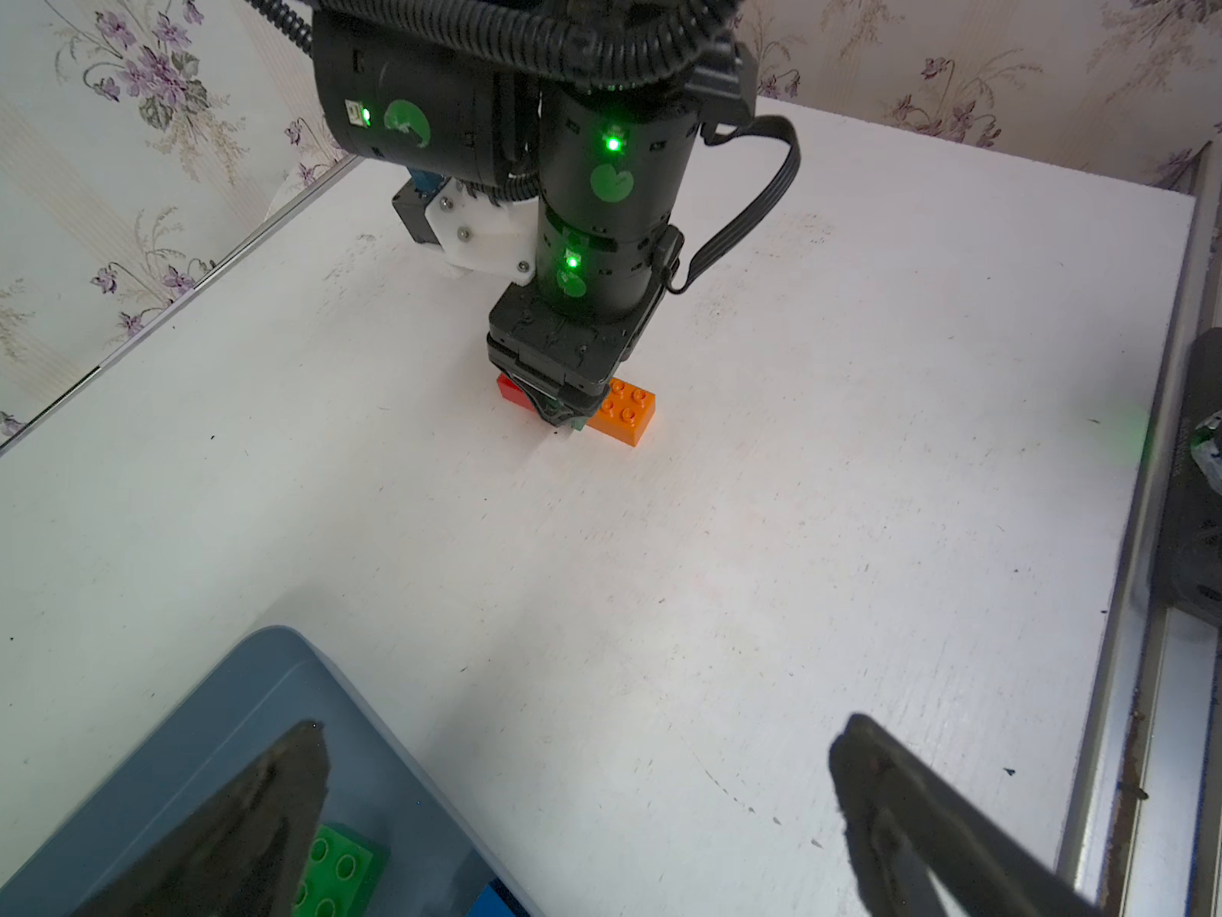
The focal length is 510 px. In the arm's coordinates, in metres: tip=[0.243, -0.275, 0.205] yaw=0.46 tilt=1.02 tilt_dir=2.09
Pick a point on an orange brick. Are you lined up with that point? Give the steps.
Orange brick: at (625, 414)
Going straight down, the gripper lands at: (627, 769)
Offset right in the image ≈ 0.008 m
Offset up in the image ≈ 0.190 m
Image right, in the arm's axes = (cos(yaw), sin(yaw)) = (cos(0.46), sin(0.46)) = (0.896, 0.444)
Image up, in the arm's axes = (-sin(yaw), cos(yaw)) = (-0.444, 0.896)
Move = offset right · image right + offset up · image up = 0.008 · (0.896, 0.444) + 0.190 · (-0.444, 0.896) = (-0.077, 0.174) m
Target = tip + move = (0.243, -0.275) + (-0.077, 0.174) = (0.166, -0.101) m
Length of the move = √((-0.077)² + 0.174²) = 0.190 m
Lined up (within 0.02 m)? 0.190 ≥ 0.02, so no
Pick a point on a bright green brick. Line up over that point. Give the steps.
Bright green brick: at (339, 861)
Going straight down, the gripper lands at: (627, 769)
Offset right in the image ≈ -0.133 m
Offset up in the image ≈ -0.034 m
Image right, in the arm's axes = (cos(yaw), sin(yaw)) = (cos(0.46), sin(0.46)) = (0.896, 0.444)
Image up, in the arm's axes = (-sin(yaw), cos(yaw)) = (-0.444, 0.896)
Move = offset right · image right + offset up · image up = -0.133 · (0.896, 0.444) + (-0.034) · (-0.444, 0.896) = (-0.104, -0.090) m
Target = tip + move = (0.243, -0.275) + (-0.104, -0.090) = (0.139, -0.365) m
Length of the move = √((-0.104)² + (-0.090)²) = 0.138 m
Lined up already (within 0.02 m)? 0.138 ≥ 0.02, so no
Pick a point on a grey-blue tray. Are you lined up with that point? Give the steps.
Grey-blue tray: at (240, 716)
Going straight down, the gripper lands at: (627, 769)
Offset right in the image ≈ -0.219 m
Offset up in the image ≈ 0.026 m
Image right, in the arm's axes = (cos(yaw), sin(yaw)) = (cos(0.46), sin(0.46)) = (0.896, 0.444)
Image up, in the arm's axes = (-sin(yaw), cos(yaw)) = (-0.444, 0.896)
Move = offset right · image right + offset up · image up = -0.219 · (0.896, 0.444) + 0.026 · (-0.444, 0.896) = (-0.208, -0.074) m
Target = tip + move = (0.243, -0.275) + (-0.208, -0.074) = (0.035, -0.349) m
Length of the move = √((-0.208)² + (-0.074)²) = 0.221 m
Lined up (within 0.02 m)? 0.221 ≥ 0.02, so no
